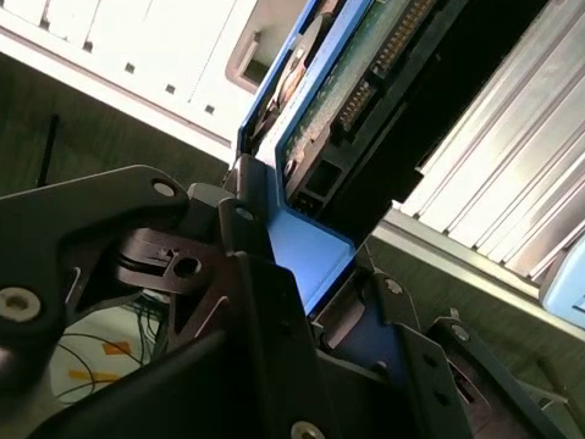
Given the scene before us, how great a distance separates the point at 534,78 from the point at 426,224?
0.17 m

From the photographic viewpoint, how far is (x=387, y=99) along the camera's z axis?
0.381 ft

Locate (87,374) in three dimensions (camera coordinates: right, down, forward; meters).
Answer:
(-0.666, 0.506, 1.497)

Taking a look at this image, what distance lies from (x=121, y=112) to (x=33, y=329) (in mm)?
1312

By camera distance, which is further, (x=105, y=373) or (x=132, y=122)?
(x=105, y=373)

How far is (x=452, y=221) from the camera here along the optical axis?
20.58 inches

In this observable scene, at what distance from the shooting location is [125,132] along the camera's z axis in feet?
4.25

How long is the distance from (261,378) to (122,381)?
0.79 inches

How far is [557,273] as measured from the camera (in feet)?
1.67

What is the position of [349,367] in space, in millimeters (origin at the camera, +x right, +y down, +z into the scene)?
(11, 29, 94)

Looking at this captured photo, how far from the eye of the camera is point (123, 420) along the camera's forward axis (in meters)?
0.06

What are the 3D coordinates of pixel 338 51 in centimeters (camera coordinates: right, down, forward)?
(1.4, -5.0, 15.0)

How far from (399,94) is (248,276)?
0.06 m

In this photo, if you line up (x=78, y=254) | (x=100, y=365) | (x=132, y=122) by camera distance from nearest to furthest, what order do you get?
(x=78, y=254) → (x=132, y=122) → (x=100, y=365)

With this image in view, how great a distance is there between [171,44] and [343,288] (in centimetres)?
35.8

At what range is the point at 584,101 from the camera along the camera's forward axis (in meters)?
0.47

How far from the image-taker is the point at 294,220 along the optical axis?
12.7cm

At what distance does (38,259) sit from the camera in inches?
2.85

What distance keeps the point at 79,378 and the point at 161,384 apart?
166.2 cm

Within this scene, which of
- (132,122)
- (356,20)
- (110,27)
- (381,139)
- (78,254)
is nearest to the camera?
(78,254)

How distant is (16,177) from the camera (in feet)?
4.41

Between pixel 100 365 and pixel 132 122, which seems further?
pixel 100 365

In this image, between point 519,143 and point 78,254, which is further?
point 519,143
